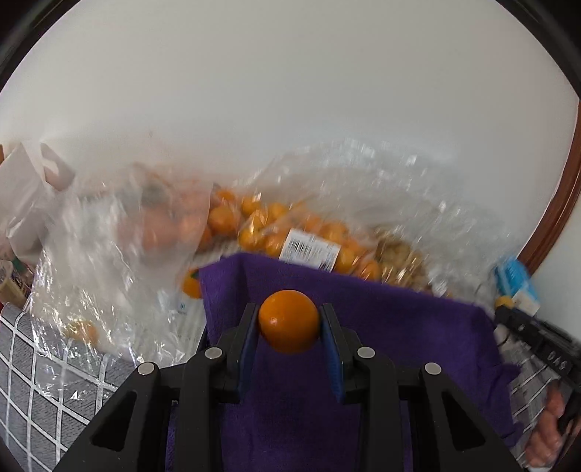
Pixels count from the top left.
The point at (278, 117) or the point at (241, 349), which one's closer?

Of the point at (278, 117) and the point at (241, 349), the one nearer the lens is the point at (241, 349).

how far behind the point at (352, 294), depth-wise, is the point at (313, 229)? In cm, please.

The range offset of the point at (313, 229) beyond the point at (352, 294) is 4.4 centimeters.

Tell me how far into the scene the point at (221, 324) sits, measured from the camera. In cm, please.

The range from the camera to the point at (221, 324) is 14.7 centimeters.

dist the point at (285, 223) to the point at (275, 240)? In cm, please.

The vector from the point at (285, 223) to the point at (275, 240) has a length of 2.2 centimeters.

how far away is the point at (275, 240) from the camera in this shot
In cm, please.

From where the picture was taken, the point at (275, 240) is about 24.0 centimeters away.

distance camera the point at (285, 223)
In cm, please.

The depth of the point at (285, 223) is 24.7 centimeters.

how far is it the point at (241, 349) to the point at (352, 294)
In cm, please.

The 3D distance between the point at (241, 349) and the point at (352, 294) comes to 14.9 centimeters.

